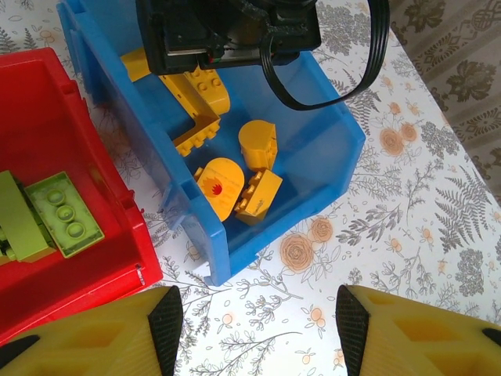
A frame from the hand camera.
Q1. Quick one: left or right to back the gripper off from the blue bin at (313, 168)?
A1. Left

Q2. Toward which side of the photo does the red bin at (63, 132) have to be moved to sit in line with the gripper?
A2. Right

